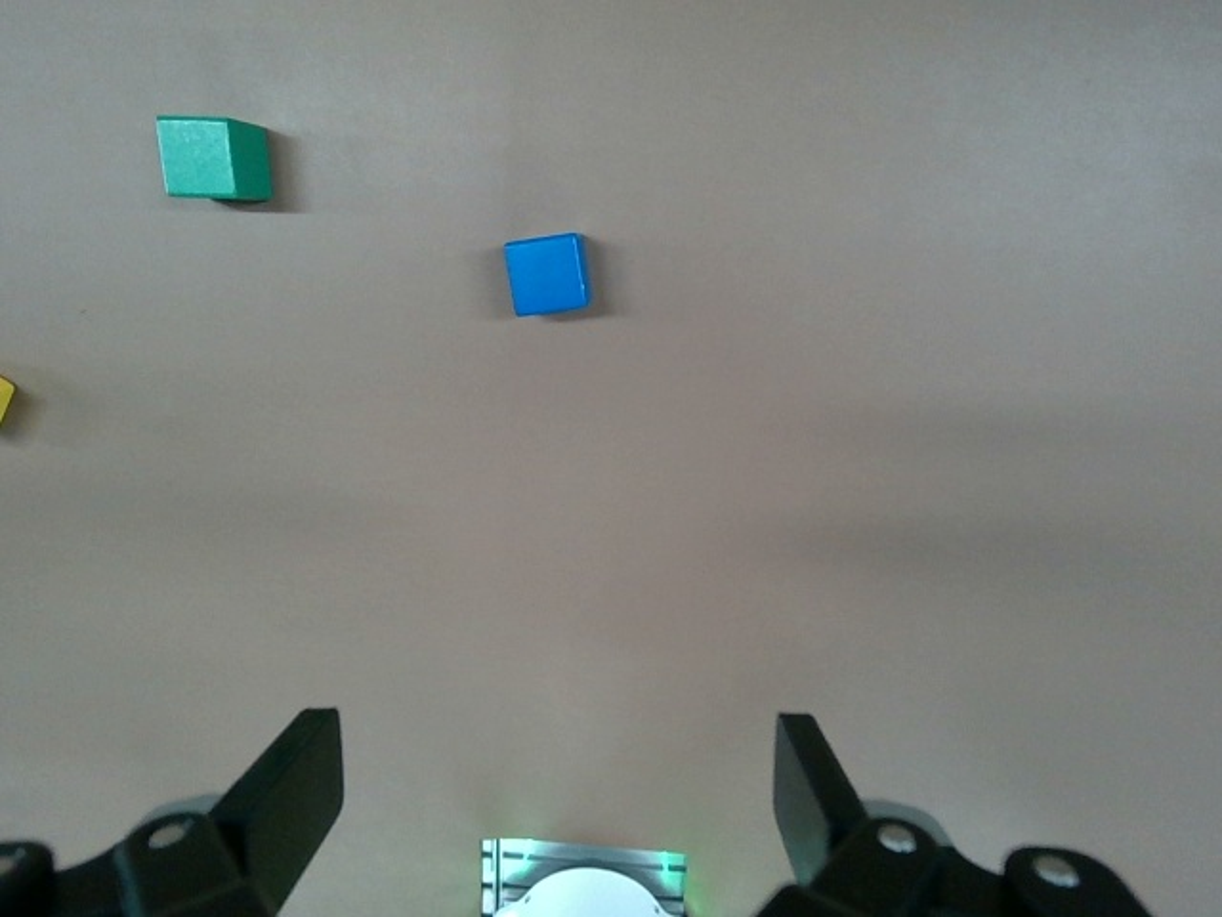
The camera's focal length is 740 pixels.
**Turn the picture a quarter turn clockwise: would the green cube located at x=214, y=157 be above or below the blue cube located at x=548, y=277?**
Above

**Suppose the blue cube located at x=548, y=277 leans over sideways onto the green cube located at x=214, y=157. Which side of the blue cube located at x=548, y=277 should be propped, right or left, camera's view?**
Left

